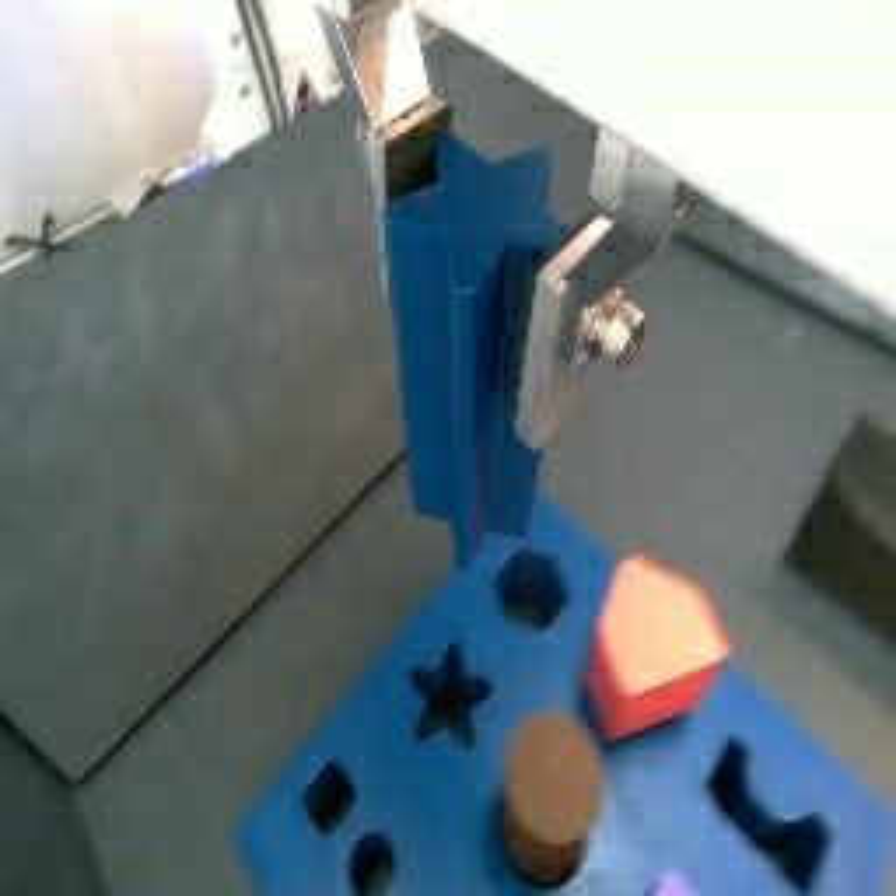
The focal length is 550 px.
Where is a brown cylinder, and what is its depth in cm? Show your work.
Pixel: (554, 768)
Opposite edges: (506, 796), (597, 803)
Apparent size = √((597 - 506)² + (803 - 796)²) = 91 px
Real size ≈ 3.6 cm
Distance = focal length · real size / apparent size = 550 · 3.6 / 91 = 21.8 cm
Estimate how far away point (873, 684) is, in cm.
33.9
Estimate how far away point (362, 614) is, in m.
0.381
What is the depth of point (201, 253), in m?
0.370
